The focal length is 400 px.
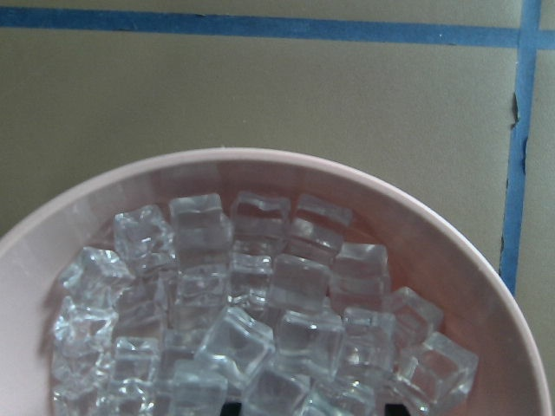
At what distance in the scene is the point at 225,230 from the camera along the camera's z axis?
0.164m

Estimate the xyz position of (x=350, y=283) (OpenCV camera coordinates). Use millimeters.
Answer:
(30, 32, 168)

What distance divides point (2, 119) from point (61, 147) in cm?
3.3

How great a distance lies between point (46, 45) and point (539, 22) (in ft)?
0.842

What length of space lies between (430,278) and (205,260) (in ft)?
0.295

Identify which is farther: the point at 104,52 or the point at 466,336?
the point at 104,52

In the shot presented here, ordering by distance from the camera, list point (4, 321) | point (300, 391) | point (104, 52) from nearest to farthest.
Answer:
point (4, 321) → point (300, 391) → point (104, 52)

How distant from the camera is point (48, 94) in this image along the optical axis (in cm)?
20.6

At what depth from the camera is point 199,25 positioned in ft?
0.673

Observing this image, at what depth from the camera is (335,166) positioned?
11.7 centimetres

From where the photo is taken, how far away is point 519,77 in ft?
0.698

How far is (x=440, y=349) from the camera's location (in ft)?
0.537

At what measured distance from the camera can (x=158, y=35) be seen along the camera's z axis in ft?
0.672

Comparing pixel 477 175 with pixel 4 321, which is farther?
pixel 477 175

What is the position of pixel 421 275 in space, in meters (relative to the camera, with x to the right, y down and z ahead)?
(0.058, 0.028, 0.162)

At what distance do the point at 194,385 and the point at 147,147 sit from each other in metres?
0.119

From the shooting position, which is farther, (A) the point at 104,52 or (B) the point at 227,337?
(A) the point at 104,52

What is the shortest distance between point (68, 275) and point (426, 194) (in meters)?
0.177

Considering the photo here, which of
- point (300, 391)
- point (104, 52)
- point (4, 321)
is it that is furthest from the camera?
point (104, 52)

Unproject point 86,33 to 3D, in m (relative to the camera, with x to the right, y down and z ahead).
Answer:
(-0.098, -0.088, 0.204)

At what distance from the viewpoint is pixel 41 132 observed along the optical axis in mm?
207

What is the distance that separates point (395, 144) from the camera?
0.214 m

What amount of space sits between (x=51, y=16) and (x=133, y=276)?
14.2 cm
